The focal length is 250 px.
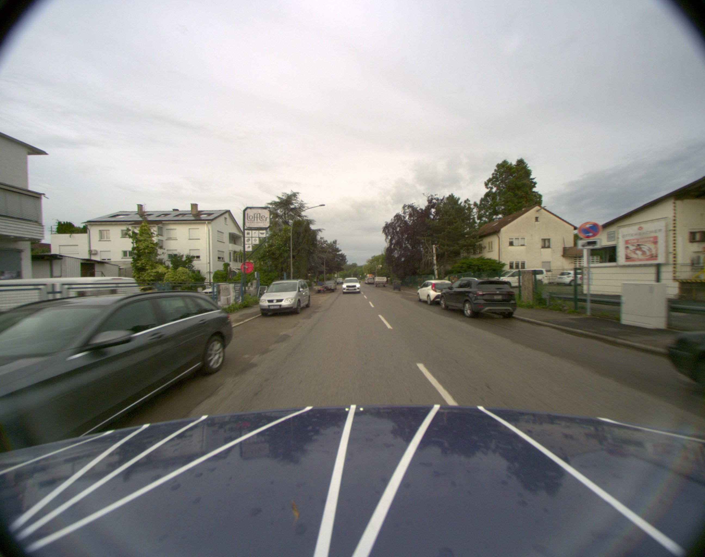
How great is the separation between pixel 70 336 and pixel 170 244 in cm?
3686

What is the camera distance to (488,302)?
371 inches

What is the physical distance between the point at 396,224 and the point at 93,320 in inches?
1561

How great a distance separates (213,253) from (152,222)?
821 cm

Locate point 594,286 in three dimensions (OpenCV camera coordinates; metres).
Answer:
(15.52, 0.32, 15.98)

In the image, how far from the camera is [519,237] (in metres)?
29.2

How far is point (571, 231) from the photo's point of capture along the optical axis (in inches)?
1146

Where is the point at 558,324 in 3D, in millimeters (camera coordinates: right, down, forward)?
(6827, 1435, 8265)

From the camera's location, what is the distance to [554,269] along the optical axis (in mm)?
29222

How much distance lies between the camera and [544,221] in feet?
95.4

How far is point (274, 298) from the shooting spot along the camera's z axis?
36.4ft

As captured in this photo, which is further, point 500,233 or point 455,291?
point 500,233

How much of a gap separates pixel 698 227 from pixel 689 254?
4.49ft

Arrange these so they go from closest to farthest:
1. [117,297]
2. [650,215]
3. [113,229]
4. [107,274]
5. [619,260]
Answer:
[117,297]
[650,215]
[619,260]
[107,274]
[113,229]

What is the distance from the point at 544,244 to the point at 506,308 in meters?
27.2

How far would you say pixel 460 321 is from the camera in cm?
972

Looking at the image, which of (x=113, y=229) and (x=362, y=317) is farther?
(x=113, y=229)

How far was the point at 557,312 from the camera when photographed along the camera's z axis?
32.8ft

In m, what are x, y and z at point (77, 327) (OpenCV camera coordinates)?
(-2.93, 0.49, 2.63)

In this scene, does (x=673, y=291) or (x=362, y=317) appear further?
(x=673, y=291)

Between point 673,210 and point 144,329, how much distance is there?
67.4 ft

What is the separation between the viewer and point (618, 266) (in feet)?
47.4

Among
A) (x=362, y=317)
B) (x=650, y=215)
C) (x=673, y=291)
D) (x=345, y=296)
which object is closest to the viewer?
(x=362, y=317)
